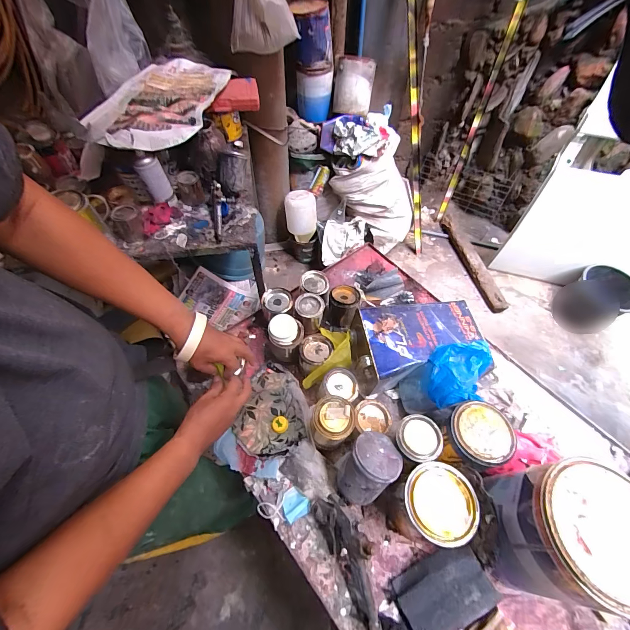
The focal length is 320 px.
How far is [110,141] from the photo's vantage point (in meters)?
0.755

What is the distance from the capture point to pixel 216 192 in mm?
847

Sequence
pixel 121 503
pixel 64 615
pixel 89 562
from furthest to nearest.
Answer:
pixel 121 503 > pixel 89 562 > pixel 64 615

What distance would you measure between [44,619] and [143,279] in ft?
1.196

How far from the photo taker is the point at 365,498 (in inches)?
20.59

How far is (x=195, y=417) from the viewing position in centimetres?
52.4

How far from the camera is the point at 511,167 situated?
74.96 inches

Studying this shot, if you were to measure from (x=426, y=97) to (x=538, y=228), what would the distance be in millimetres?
957

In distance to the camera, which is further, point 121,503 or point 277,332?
point 277,332

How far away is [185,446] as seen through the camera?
0.492 meters

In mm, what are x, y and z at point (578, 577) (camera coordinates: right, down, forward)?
(302, 299, 376)

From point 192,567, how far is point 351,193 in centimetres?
164.5

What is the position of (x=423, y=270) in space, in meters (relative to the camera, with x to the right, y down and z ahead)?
(0.651, -0.272, 1.900)

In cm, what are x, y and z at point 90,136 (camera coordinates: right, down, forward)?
(-54.1, -43.4, 75.6)

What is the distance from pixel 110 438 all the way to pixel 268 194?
1.383 meters

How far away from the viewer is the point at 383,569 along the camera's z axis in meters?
0.542

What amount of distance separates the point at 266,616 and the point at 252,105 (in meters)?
1.588

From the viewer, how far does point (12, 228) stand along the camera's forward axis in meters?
0.357

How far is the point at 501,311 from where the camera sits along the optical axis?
1703mm

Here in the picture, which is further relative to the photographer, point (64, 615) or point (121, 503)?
point (121, 503)

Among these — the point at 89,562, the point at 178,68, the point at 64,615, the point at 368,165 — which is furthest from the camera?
the point at 368,165

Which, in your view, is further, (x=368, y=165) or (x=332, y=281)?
(x=368, y=165)

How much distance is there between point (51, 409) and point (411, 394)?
0.600 metres
